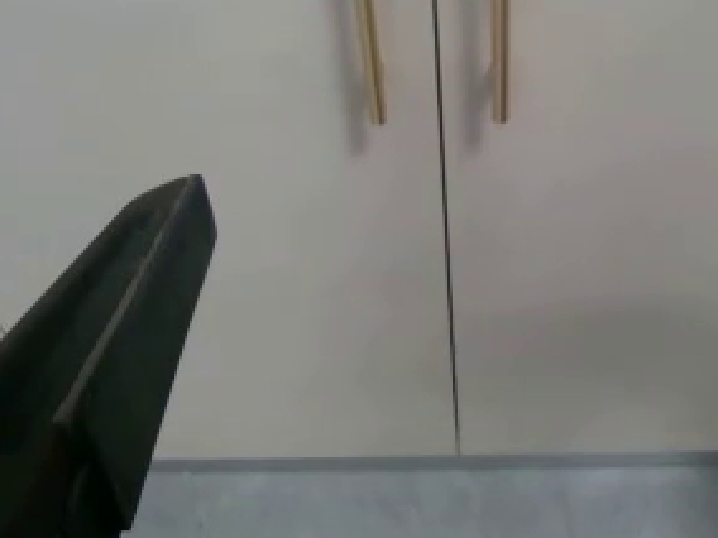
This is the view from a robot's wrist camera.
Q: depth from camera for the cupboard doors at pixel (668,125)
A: 59.4 centimetres
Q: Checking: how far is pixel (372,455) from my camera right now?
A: 96.9 centimetres
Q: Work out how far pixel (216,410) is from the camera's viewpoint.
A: 93.7 centimetres
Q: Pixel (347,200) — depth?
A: 68.7 centimetres
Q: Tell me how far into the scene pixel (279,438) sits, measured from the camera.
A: 96.7 centimetres
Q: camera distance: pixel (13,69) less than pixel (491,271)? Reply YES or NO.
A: YES
